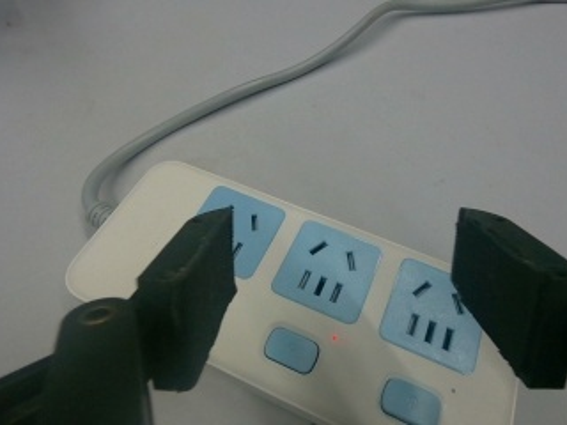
What length does the blue switch button @ [291, 349] have?
=> 0.7 inches
Estimate the blue switch button @ [291, 349]'s real width, not how big it looks in the image.
=> 0.4 inches
i need the depth for the power strip @ [351, 337]
=> 5.3 inches
